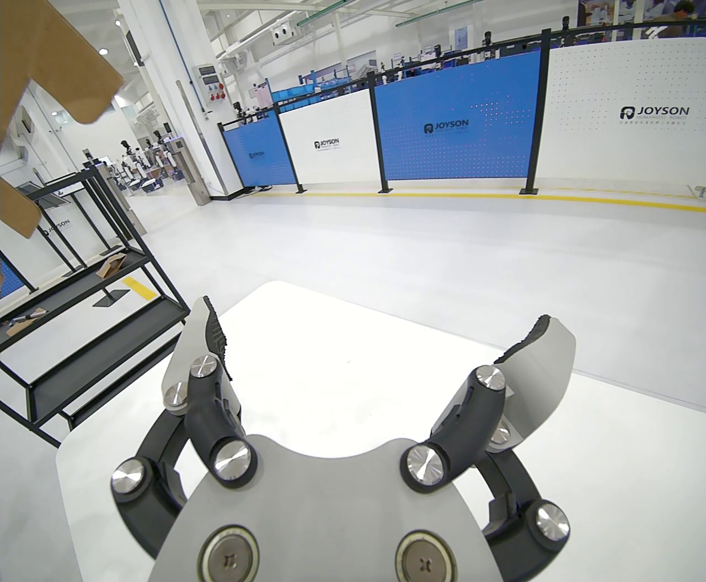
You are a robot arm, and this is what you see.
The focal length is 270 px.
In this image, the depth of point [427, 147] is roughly 2.46 m.
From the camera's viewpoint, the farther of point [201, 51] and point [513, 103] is point [201, 51].
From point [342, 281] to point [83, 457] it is 1.47 m.
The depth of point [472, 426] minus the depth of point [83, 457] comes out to -0.37 m.
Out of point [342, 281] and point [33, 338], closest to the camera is point [342, 281].
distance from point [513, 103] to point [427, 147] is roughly 0.77 m
